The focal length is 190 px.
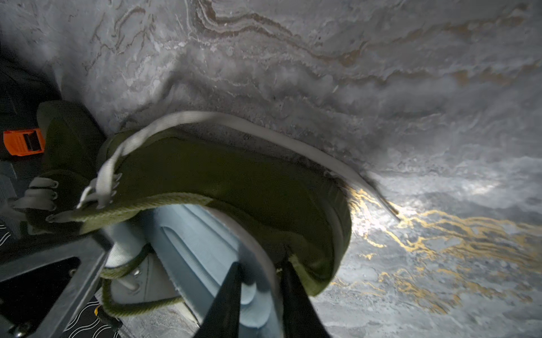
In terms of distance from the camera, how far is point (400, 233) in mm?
122

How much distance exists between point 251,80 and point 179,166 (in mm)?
75

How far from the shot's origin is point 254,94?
5.52 inches

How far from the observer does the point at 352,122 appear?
116 mm

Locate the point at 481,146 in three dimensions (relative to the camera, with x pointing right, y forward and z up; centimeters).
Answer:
(10.8, 9.3, 0.9)

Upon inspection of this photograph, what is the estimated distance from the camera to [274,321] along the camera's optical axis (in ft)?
0.259

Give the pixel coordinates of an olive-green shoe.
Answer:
(234,182)

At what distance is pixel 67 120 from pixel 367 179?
0.329 meters

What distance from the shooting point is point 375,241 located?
0.131m

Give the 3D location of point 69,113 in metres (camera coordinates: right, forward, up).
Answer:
(-0.239, 0.234, 0.060)

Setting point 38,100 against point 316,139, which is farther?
point 38,100

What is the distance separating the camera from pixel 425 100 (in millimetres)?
98

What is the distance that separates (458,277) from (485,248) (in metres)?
0.023

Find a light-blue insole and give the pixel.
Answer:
[190, 242]

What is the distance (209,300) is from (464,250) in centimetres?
15.2

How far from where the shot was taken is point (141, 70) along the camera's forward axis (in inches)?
7.37

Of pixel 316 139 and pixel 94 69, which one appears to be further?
pixel 94 69

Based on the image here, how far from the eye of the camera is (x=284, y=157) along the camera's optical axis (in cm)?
14.3
